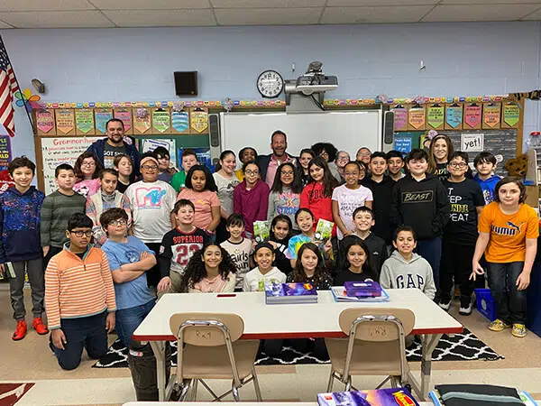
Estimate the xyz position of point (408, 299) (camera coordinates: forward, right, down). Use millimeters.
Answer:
(2549, 828, 574)

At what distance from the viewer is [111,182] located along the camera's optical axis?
11.7 ft

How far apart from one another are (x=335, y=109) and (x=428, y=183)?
2.04m

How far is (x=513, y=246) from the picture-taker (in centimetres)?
355

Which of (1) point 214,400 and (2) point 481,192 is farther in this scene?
(2) point 481,192

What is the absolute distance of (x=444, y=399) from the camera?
1348mm

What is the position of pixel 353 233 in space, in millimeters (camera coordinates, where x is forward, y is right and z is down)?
(3670, 718, 260)

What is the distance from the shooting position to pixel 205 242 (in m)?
3.51

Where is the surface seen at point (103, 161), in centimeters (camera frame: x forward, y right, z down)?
(434, -170, -42)

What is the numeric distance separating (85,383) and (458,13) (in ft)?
17.4

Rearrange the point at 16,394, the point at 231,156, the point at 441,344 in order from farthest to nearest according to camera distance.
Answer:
the point at 231,156 → the point at 441,344 → the point at 16,394

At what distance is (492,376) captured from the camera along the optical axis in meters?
2.90

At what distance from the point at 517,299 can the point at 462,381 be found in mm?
1168

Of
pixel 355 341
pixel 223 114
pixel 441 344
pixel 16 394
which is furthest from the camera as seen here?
pixel 223 114

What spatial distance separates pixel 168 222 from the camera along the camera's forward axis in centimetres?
376

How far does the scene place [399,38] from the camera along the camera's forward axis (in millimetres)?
5352

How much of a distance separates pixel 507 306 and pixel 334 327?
2.36 metres

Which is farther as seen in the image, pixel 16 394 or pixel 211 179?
pixel 211 179

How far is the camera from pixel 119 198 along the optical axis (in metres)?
3.66

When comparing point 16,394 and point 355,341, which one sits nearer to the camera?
point 355,341

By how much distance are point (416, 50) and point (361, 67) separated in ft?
2.36

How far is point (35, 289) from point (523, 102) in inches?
232

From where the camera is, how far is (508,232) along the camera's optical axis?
353cm
